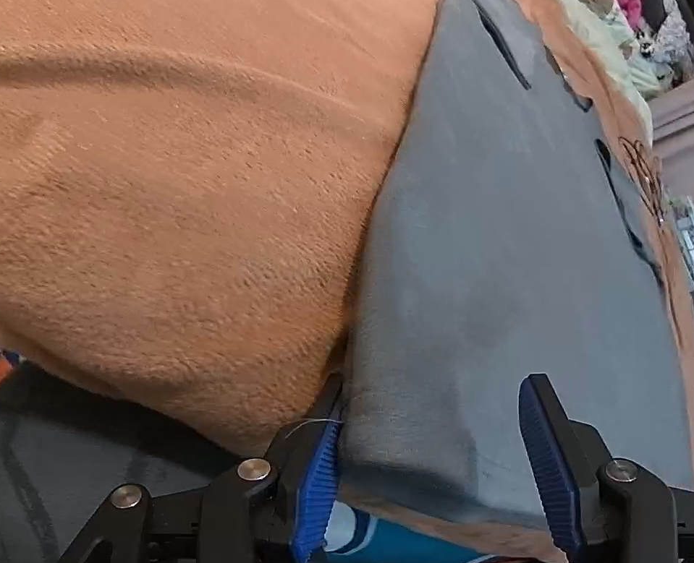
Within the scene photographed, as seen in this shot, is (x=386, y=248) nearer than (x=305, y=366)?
No

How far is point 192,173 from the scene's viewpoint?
0.11m

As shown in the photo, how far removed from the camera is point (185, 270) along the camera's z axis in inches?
3.98

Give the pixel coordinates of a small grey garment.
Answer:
[503,230]

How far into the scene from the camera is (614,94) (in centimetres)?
89.4

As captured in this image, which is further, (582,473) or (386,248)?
(386,248)

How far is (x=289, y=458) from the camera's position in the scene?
8.2 centimetres

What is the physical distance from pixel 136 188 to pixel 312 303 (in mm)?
57

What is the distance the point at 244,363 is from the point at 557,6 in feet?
3.46

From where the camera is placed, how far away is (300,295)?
0.401 ft

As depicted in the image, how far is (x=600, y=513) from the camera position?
0.06 meters

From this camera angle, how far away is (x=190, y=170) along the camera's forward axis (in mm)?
111

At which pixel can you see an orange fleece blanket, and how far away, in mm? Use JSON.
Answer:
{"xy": [141, 92], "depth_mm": 107}

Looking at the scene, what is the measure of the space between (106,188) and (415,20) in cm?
24.8

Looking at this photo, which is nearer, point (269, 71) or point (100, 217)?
point (100, 217)

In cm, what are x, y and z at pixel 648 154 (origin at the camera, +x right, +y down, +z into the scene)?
(80.8, -35.2, 97.8)

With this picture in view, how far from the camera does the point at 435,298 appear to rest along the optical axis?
140mm

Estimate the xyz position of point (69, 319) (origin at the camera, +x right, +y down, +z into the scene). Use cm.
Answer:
(-5.7, 0.8, 7.8)

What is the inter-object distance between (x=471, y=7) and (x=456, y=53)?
13.4 cm
